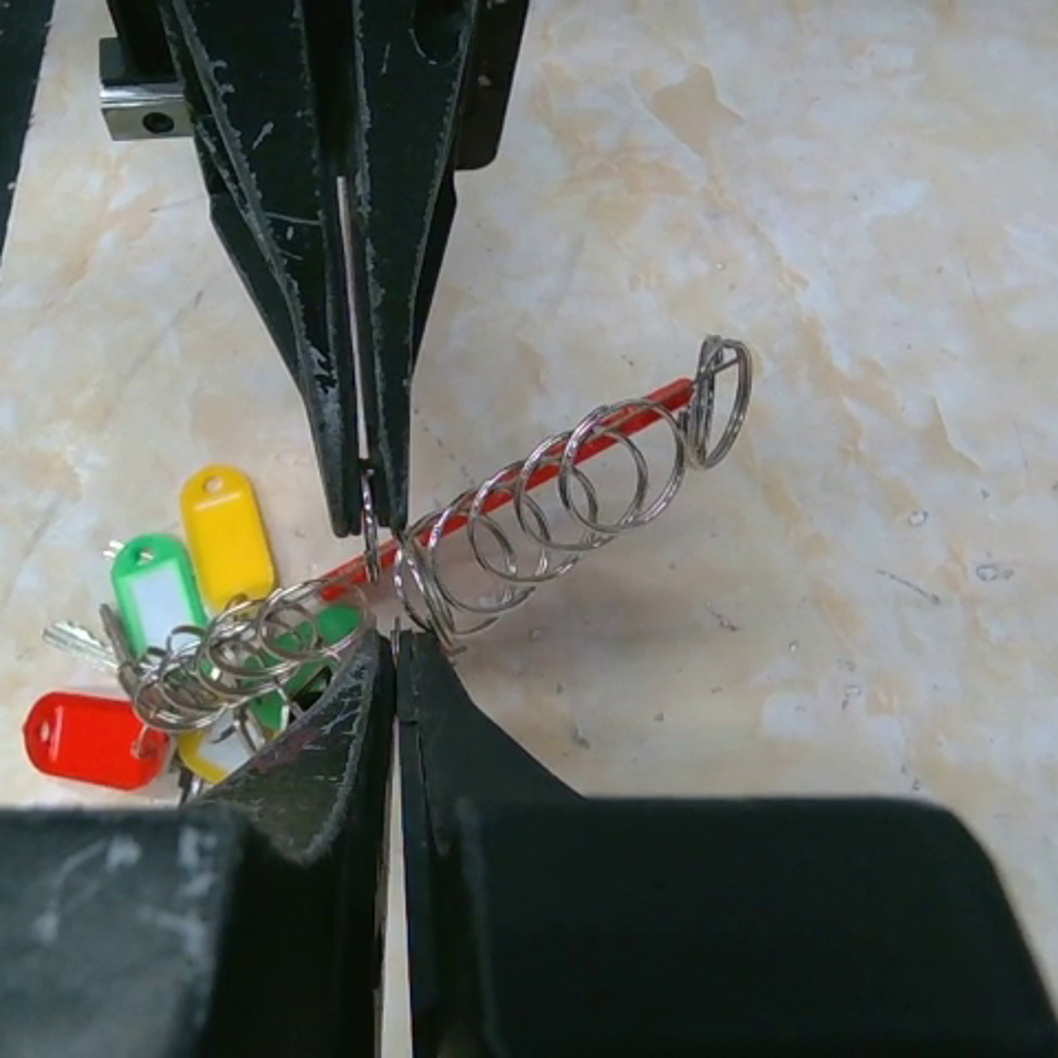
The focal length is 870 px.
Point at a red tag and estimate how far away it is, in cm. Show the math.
Position in the image: (80, 737)
Endpoints: (25, 725), (167, 753)
Size in the image = √((167 - 25)² + (753 - 725)²) = 145 px
Real size ≈ 3.9 cm
Distance from the camera = focal length × real size / size in the image = 870 × 3.9 / 145 = 23.4 cm
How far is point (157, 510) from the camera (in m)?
0.259
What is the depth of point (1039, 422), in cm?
26.4
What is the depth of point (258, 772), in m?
0.087
